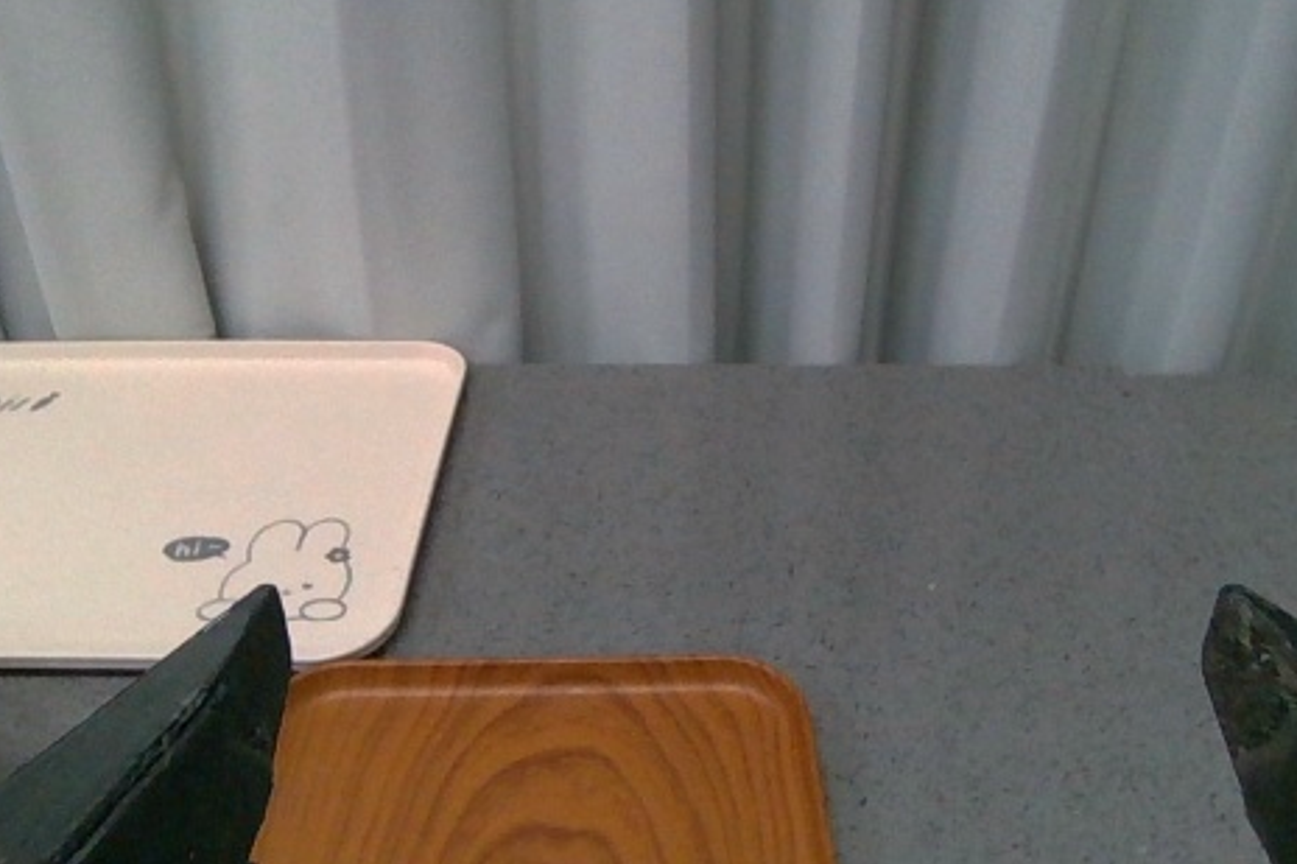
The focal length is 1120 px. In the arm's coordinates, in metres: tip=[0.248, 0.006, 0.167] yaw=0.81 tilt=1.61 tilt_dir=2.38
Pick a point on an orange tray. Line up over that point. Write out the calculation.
Orange tray: pixel (580, 840)
Spot straight below the gripper: below the picture
Error right in the picture ≈ -0.034 m
Error up in the picture ≈ 0.198 m
Picture right, in the arm's axes = (cos(yaw), sin(yaw)) = (cos(0.81), sin(0.81)) = (0.689, 0.724)
Picture up, in the arm's axes = (-sin(yaw), cos(yaw)) = (-0.724, 0.689)
Move = error right · picture right + error up · picture up = -0.034 · (0.689, 0.724) + 0.198 · (-0.724, 0.689) = (-0.167, 0.112) m
New position = tip + move = (0.248, 0.006) + (-0.167, 0.112) = (0.081, 0.118) m
Distance to move = √((-0.167)² + 0.112²) = 0.201 m
Lined up before moving (within 0.02 m)? 0.201 ≥ 0.02, so no
